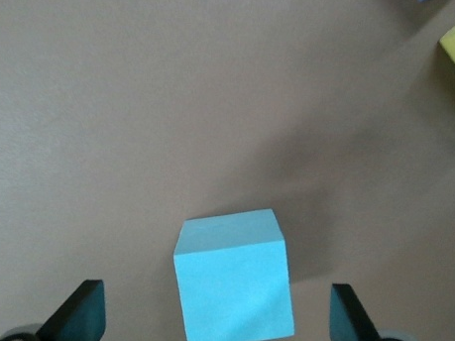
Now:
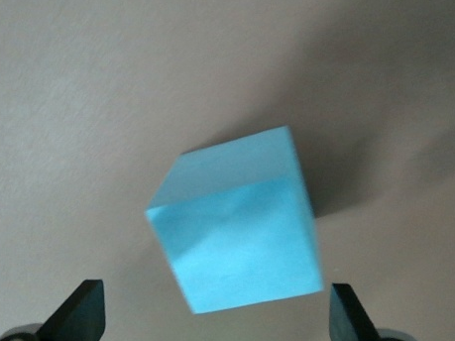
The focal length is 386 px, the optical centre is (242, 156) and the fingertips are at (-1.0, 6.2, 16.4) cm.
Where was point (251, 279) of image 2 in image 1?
[241, 321]
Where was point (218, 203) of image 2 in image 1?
[229, 256]
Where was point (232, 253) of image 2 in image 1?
[231, 298]
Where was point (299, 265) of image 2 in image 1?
[280, 312]
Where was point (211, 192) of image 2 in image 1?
[225, 248]
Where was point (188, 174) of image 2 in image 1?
[199, 234]
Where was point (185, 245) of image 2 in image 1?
[197, 288]
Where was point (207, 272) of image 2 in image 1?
[208, 312]
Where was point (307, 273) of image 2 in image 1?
[285, 319]
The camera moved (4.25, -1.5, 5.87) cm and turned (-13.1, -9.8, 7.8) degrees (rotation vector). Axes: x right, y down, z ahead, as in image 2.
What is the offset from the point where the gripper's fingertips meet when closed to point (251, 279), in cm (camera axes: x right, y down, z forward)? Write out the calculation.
Match in image 1: (241, 321)
Lens distortion: small
Corrected for the turn = (241, 321) rotated by (13.1, 9.8, -7.8) degrees = (321, 221)
Shift in x = 321 - 251 = 70 px
Pixels from centre = 321 - 242 = 79 px
Depth = (focal length * move right - pixels from centre * move ahead) / shift = (386 * 4.25 - 79 * 5.87) / 70 = (1640.5 - 463.73) / 70 = 1176.77 / 70 = 16.8 cm
Right of the camera = (x - centre x) * depth / focal length = (251 - 242) * 16.8 / 386 = 0.4 cm
Down from the camera = (y - centre y) * depth / focal length = (279 - 156) * 16.8 / 386 = 5.4 cm
Offset = (right, down, depth) - fingertips = (0.4, 5.4, 16.8) - (-1.0, 6.2, 16.4) = (1.4, -0.8, 0.4) cm
Is that point where the fingertips would close? maybe
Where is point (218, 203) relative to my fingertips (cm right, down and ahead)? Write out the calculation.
Match in image 1: (229, 256)
Lens distortion: small
Corrected for the turn = (229, 256) rotated by (13.1, 9.8, -7.8) degrees = (302, 163)
Shift in x = 302 - 218 = 84 px
Pixels from centre = 302 - 242 = 60 px
Depth = (focal length * move right - pixels from centre * move ahead) / shift = (386 * 4.25 - 60 * 5.87) / 84 = (1640.5 - 352.2) / 84 = 1288.3 / 84 = 15.3 cm
Right of the camera = (x - centre x) * depth / focal length = (218 - 242) * 15.3 / 386 = -1.0 cm
Down from the camera = (y - centre y) * depth / focal length = (203 - 156) * 15.3 / 386 = 1.9 cm
Offset = (right, down, depth) - fingertips = (-1.0, 1.9, 15.3) - (-1.0, 6.2, 16.4) = (0.0, -4.3, -1.1) cm
Is that point where the fingertips would close? no
